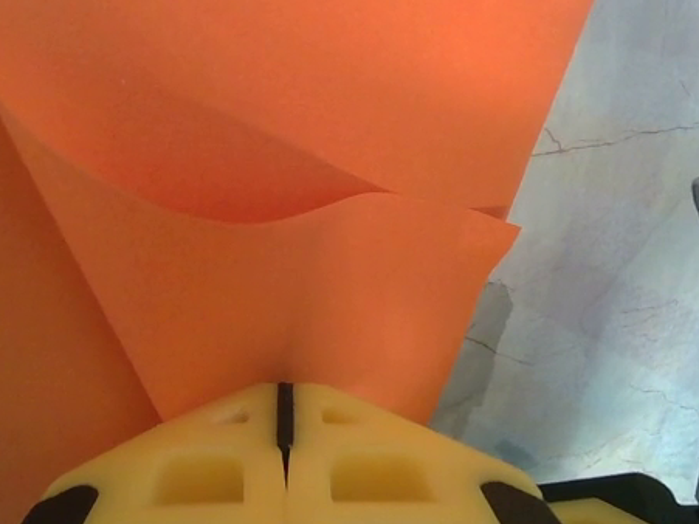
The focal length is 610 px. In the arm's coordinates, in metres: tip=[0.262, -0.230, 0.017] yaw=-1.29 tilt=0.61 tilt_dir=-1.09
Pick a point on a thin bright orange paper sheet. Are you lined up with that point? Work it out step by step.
Thin bright orange paper sheet: at (216, 78)
Where the gripper would land if it went straight down: (278, 411)
Offset right in the image ≈ -0.009 m
Offset up in the image ≈ 0.052 m
Image right, in the arm's axes = (cos(yaw), sin(yaw)) = (cos(-1.29), sin(-1.29)) = (0.277, -0.961)
Image up, in the arm's axes = (-sin(yaw), cos(yaw)) = (0.961, 0.277)
Move = offset right · image right + offset up · image up = -0.009 · (0.277, -0.961) + 0.052 · (0.961, 0.277) = (0.047, 0.023) m
New position = tip + move = (0.262, -0.230) + (0.047, 0.023) = (0.309, -0.207) m
Length of the move = √(0.047² + 0.023²) = 0.052 m
Lined up (within 0.02 m)? 0.052 ≥ 0.02, so no
